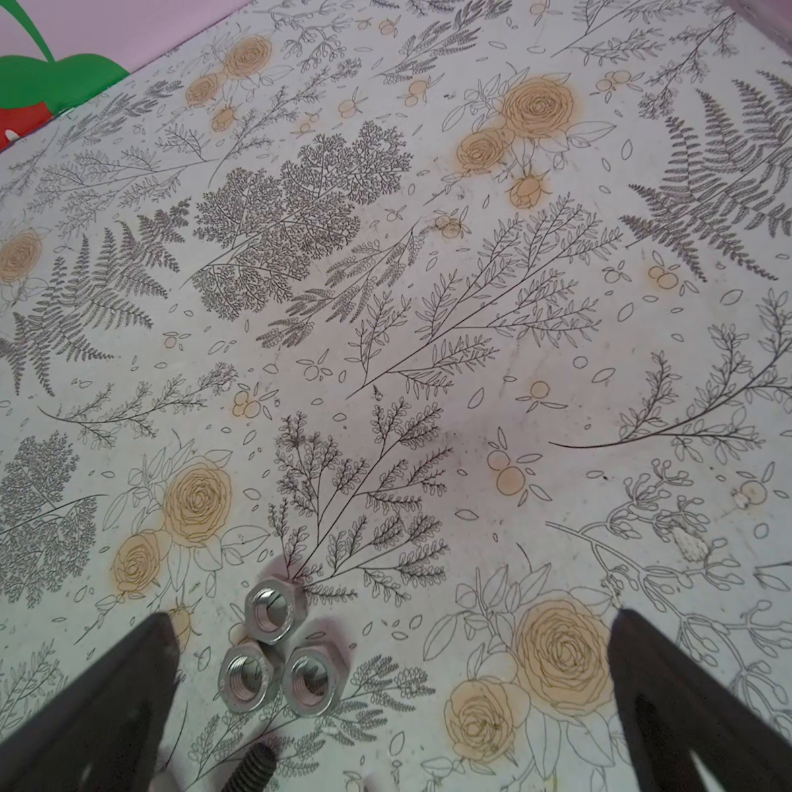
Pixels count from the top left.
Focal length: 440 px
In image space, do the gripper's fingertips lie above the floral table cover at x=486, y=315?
Nope
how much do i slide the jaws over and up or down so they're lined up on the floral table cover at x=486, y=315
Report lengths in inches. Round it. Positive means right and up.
(+2, +1)
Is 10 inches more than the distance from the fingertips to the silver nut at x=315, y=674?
Yep
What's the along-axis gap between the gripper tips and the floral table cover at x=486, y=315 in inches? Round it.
6
